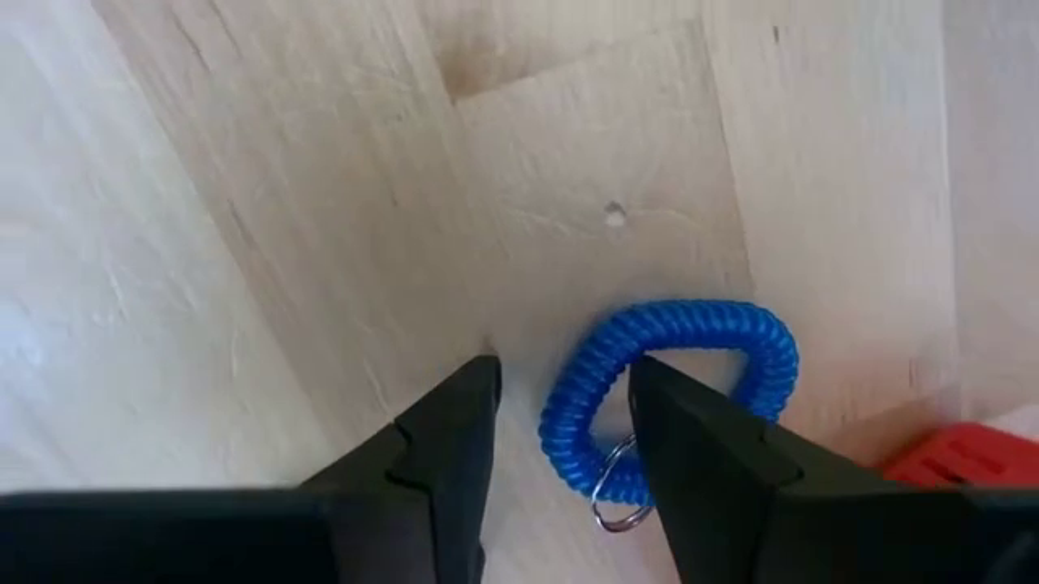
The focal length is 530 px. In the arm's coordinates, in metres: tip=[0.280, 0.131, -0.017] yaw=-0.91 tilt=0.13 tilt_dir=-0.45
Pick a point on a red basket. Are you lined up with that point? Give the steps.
Red basket: pixel (971, 455)
Going straight down, the gripper lands at: (568, 378)
Error right in the image ≈ 0.093 m
Error up in the image ≈ -0.022 m
Image right, in the arm's axes = (cos(yaw), sin(yaw)) = (cos(-0.91), sin(-0.91)) = (0.614, -0.790)
Image up, in the arm's axes = (-sin(yaw), cos(yaw)) = (0.790, 0.614)
Move = error right × image right + error up × image up = 0.093 × (0.614, -0.790) + (-0.022) × (0.790, 0.614) = (0.040, -0.087) m
New position = tip + move = (0.280, 0.131) + (0.040, -0.087) = (0.320, 0.044) m
Length of the move = √(0.040² + (-0.087)²) = 0.096 m
Lined up (within 0.02 m)? 0.096 ≥ 0.02, so no
